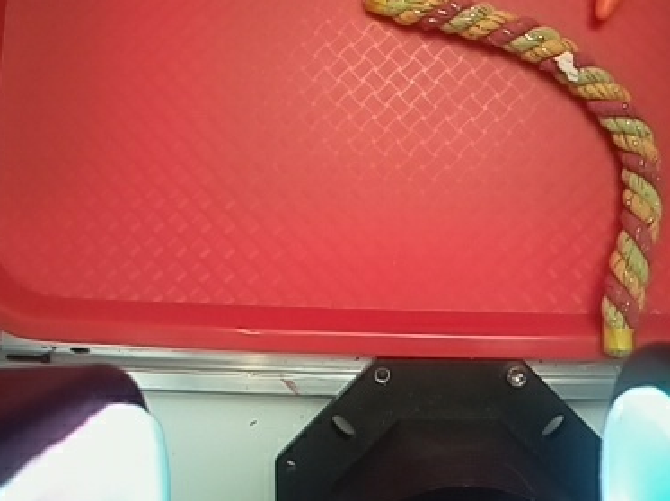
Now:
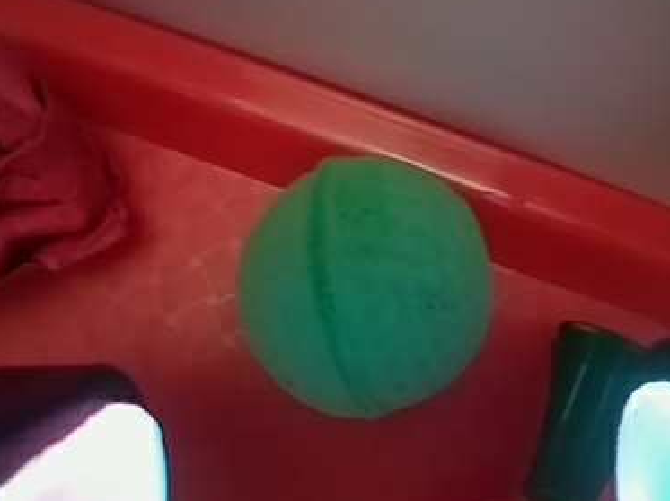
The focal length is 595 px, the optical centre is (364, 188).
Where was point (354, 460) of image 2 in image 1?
out of view
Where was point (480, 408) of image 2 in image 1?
out of view
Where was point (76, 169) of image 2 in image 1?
out of view
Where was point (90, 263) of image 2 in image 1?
out of view
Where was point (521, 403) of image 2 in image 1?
out of view
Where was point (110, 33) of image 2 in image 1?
out of view
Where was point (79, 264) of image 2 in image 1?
out of view
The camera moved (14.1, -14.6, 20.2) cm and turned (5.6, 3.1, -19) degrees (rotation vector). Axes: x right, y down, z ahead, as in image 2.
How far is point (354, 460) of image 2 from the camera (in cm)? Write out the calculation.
Match in image 1: out of view, so can't triangulate
Depth ≈ 11.4 cm
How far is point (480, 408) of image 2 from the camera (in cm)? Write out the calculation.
Match in image 1: out of view, so can't triangulate
Depth ≈ 11.7 cm
